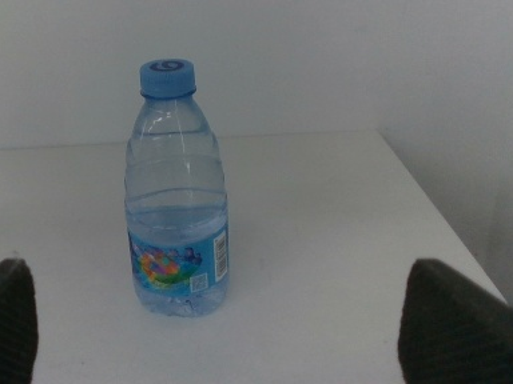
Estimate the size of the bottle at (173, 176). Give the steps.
Real size ≈ 16.6 cm
Edges: (167, 60), (182, 315)
Size in the image = √((182 - 167)² + (315 - 60)²) = 255 px
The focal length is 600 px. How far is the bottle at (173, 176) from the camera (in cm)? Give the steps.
Depth = focal length × real size / size in the image = 600 × 16.6 / 255 = 39.1 cm
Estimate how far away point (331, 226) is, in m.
0.501
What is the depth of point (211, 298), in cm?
39.6
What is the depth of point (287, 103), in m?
0.654
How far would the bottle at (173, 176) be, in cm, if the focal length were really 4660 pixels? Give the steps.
Depth = focal length × real size / size in the image = 4660 × 16.6 / 255 = 303.4 cm
